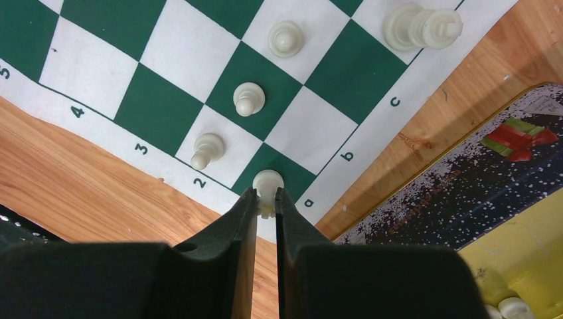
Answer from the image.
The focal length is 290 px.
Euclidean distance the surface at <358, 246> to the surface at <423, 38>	9.6 centimetres
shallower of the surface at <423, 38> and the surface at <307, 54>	The surface at <423, 38>
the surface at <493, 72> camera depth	14.1 centimetres
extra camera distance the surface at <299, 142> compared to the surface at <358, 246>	12.4 centimetres
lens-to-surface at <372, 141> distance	15.6 centimetres
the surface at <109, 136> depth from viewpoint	15.6 centimetres
